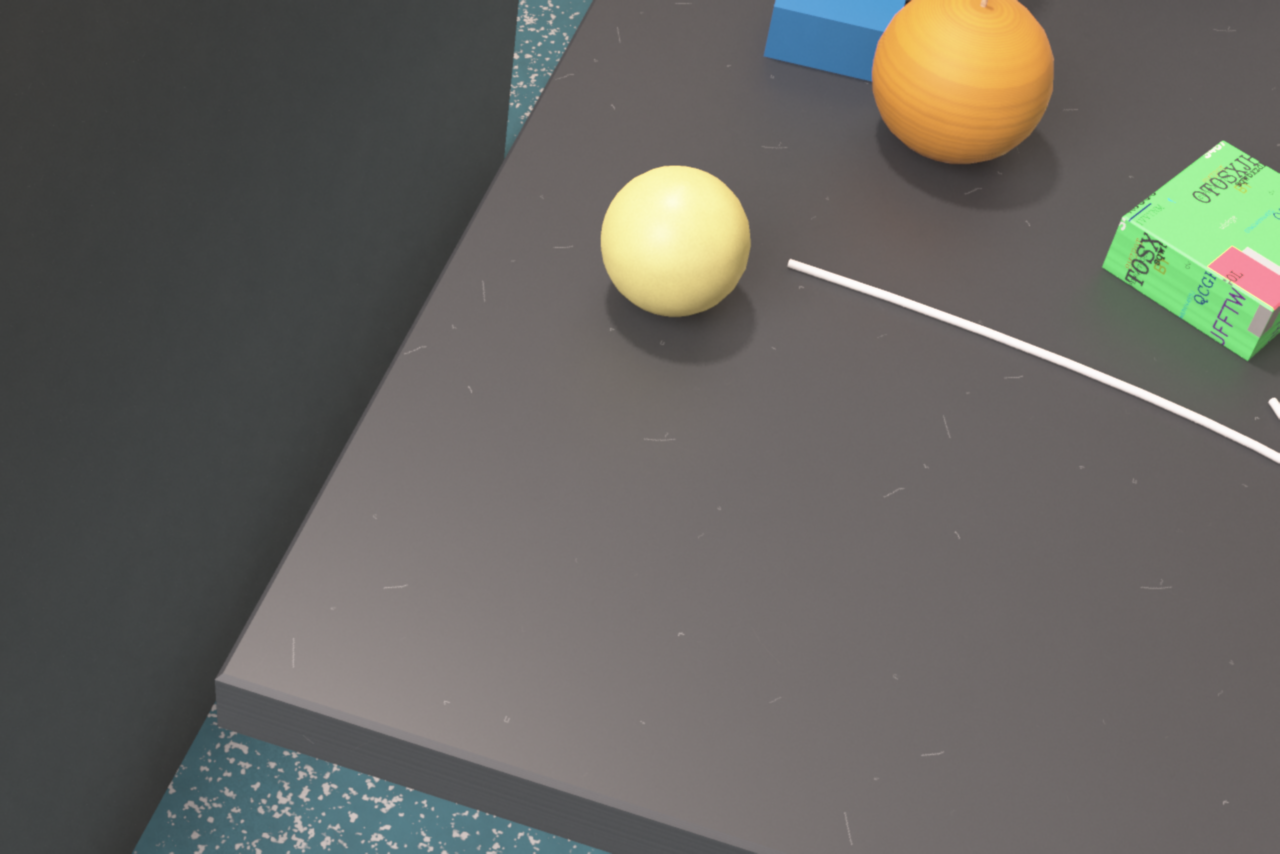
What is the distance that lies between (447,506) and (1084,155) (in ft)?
1.16

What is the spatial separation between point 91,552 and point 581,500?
1.714 ft

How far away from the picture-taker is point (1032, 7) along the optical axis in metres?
0.92

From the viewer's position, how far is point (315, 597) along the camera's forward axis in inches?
24.65

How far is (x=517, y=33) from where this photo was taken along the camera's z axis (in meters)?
2.06

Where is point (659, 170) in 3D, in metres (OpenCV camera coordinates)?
(0.007, -0.096, 0.715)

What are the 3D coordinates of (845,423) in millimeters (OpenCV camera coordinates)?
(76, -1, 711)

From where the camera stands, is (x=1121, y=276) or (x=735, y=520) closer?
(x=735, y=520)

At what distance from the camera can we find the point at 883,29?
2.763 feet

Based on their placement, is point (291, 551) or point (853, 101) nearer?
point (291, 551)

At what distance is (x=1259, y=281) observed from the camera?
2.470ft

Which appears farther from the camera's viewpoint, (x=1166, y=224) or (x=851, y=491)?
(x=1166, y=224)

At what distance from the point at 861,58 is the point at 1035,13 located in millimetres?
114

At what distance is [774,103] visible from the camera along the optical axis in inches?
33.08

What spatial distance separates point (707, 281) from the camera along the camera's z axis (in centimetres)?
70.6

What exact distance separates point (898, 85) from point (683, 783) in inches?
13.08

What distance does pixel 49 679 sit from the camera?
1092 millimetres
